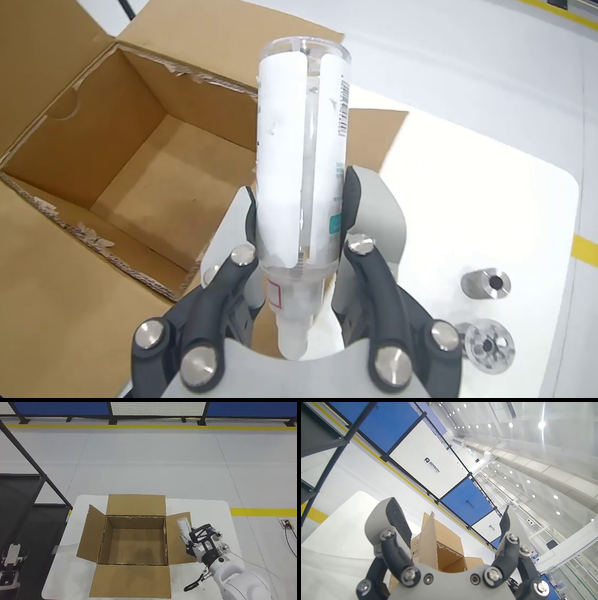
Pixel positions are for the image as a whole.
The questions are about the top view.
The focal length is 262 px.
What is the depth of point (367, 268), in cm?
8.1
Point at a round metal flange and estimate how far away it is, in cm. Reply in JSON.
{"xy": [489, 344], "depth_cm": 28.5}
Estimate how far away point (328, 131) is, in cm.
10.6
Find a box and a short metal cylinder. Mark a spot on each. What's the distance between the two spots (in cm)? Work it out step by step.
Box: pixel (79, 130), depth ≈ 37.1 cm
Short metal cylinder: pixel (486, 283), depth ≈ 30.8 cm
Offset across the image ≈ 58.6 cm
Depth offset = 37.1 - 30.8 = 6.3 cm
Total distance = √(offset across the image² + depth offset²) = √(58.6² + 6.3²) = 58.9 cm
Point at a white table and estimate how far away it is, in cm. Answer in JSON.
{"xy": [483, 174], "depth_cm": 42.1}
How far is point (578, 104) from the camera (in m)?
1.220
